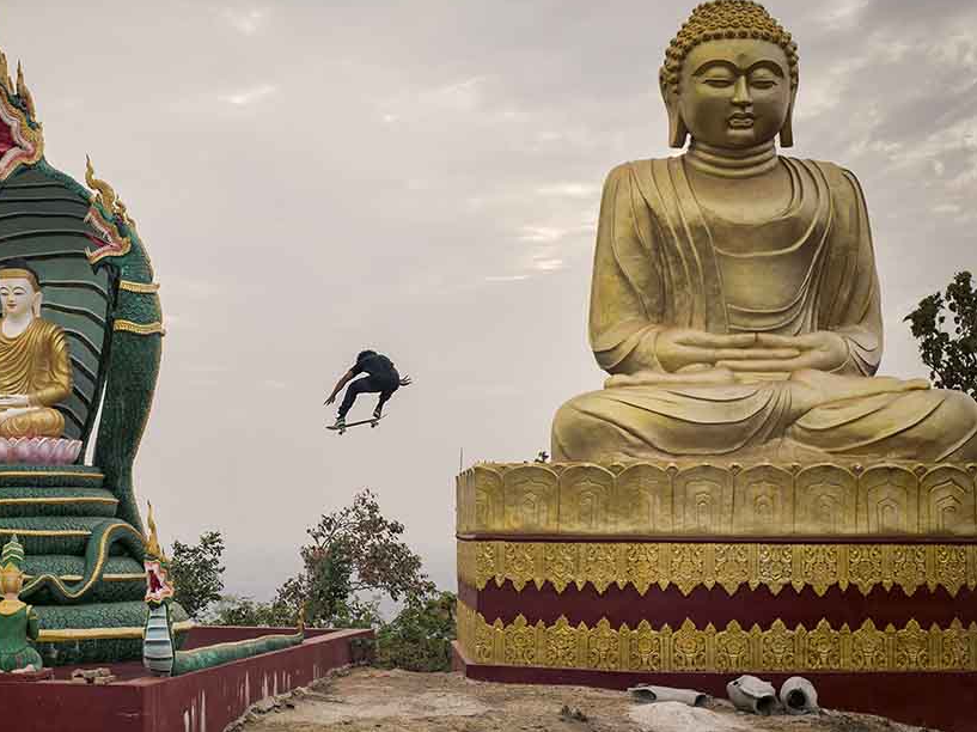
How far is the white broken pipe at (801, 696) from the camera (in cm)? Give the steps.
Opposite edges: (778, 694), (818, 694)
Physical span ~ 31.2 cm
Span in the image = 818 - 778 = 40 px
Focal length ~ 1250 px
Distance = focal length * physical span / span in the image = 1250 * 31.2 / 40 = 975.0 cm
